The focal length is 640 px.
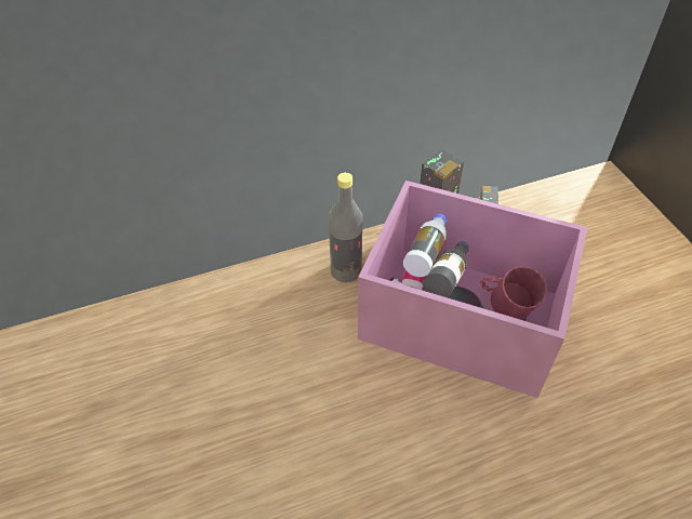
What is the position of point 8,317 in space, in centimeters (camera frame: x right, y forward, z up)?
(-118.3, 224.2, -20.3)

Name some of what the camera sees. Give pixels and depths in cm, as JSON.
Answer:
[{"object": "mug", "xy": [519, 290], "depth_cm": 139.9}, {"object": "bottle", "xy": [447, 270], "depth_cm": 128.6}]

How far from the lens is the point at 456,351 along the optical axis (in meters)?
1.317

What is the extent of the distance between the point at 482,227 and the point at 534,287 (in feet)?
0.584

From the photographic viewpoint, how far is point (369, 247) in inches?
63.17

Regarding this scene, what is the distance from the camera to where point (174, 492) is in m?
1.204

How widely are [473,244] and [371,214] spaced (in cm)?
109.8

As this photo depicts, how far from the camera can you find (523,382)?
1.305m

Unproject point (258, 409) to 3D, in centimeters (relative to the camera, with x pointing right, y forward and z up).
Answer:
(-17.9, 131.5, -30.8)

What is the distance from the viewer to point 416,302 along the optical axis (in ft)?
4.090

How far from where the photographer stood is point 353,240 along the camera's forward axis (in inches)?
56.04

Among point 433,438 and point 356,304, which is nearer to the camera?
point 433,438

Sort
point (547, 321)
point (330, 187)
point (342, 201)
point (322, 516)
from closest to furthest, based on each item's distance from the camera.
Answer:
point (322, 516)
point (342, 201)
point (547, 321)
point (330, 187)

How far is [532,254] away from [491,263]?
105mm

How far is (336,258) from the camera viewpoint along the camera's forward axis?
4.839 feet

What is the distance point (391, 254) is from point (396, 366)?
0.254 m

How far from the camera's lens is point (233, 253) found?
2.429m

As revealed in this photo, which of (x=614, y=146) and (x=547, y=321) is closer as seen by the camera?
(x=547, y=321)
